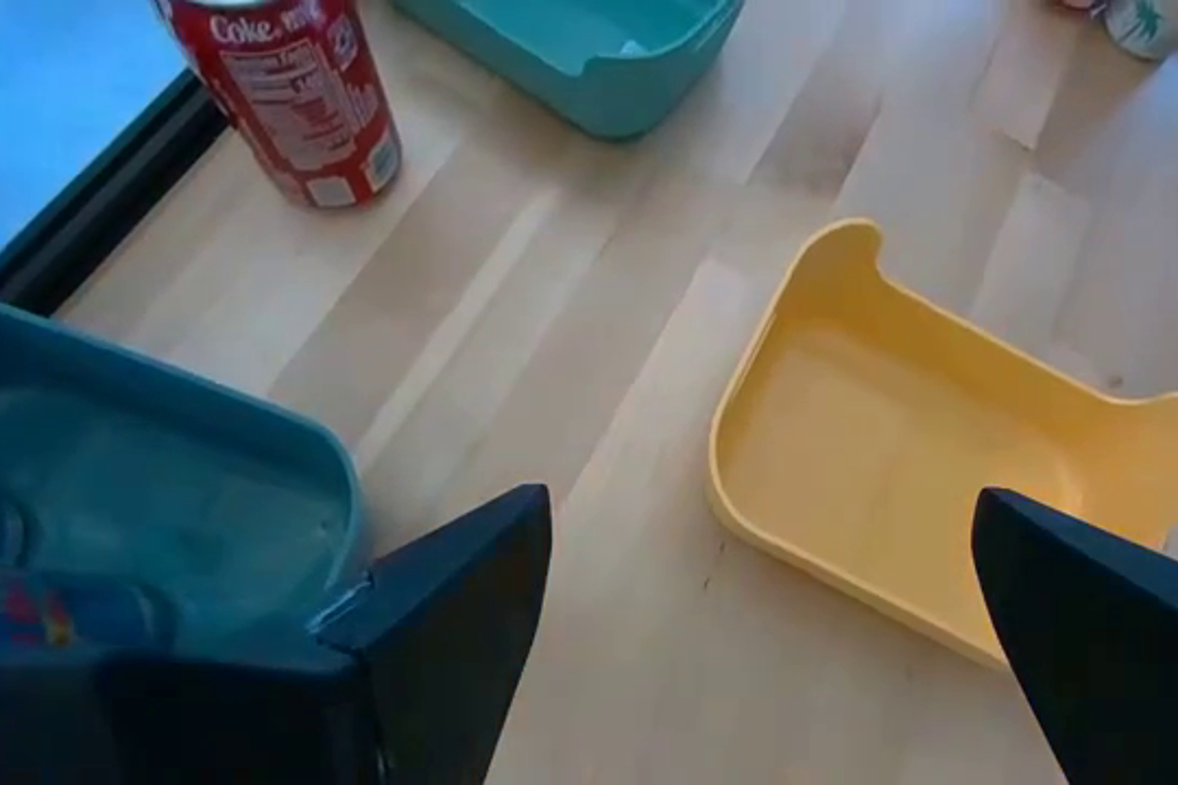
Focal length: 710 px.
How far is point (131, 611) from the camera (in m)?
0.269
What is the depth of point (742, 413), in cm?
34.7
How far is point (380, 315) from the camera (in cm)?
33.8
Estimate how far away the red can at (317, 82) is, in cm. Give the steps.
Real size: about 6.1 cm
Edge pixels: (225, 113), (374, 64)
Size in pixels = sqrt((374 - 225)^2 + (113 - 64)^2) = 157 px
Distance = focal length * real size / size in pixels = 710 * 6.1 / 157 = 27.6 cm
